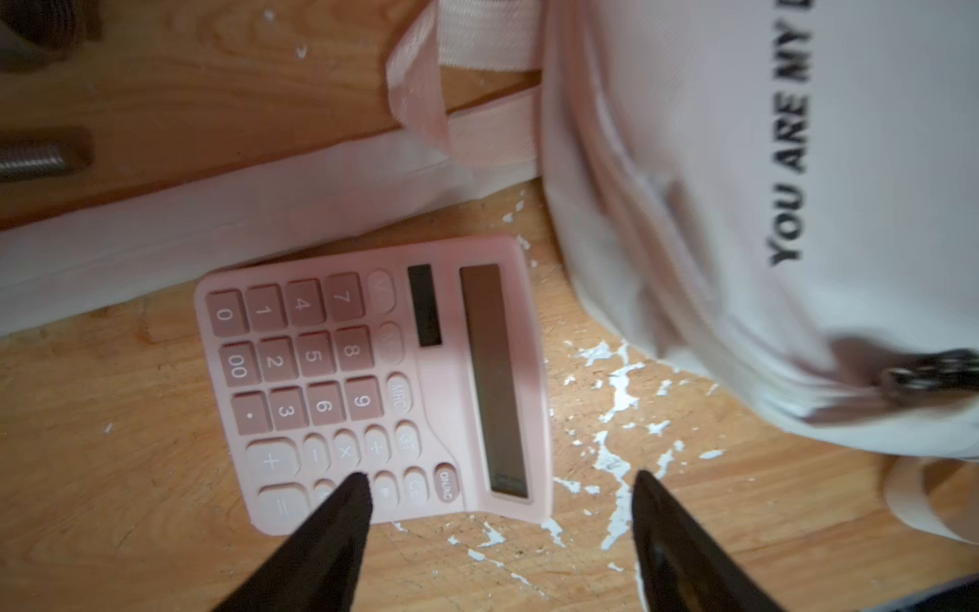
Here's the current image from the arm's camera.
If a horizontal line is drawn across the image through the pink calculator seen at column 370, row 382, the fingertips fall below it.
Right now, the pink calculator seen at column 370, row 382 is 82 mm from the gripper tips.
